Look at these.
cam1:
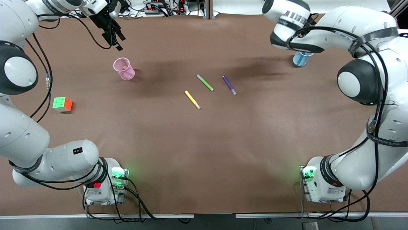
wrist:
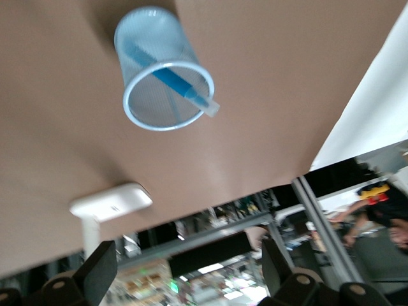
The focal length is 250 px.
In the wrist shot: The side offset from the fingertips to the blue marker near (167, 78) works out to 1.1 inches left.
